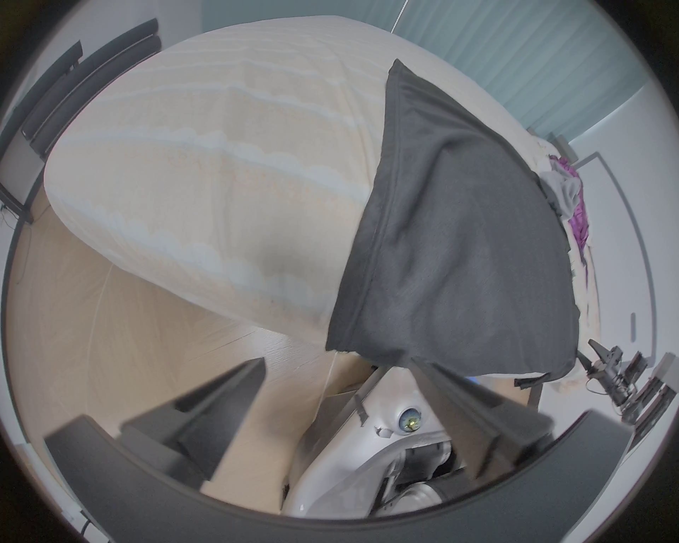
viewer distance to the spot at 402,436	9 in
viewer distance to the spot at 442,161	6 in
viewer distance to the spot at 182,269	4 in
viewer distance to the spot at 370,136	5 in
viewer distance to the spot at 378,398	11 in
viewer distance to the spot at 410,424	9 in
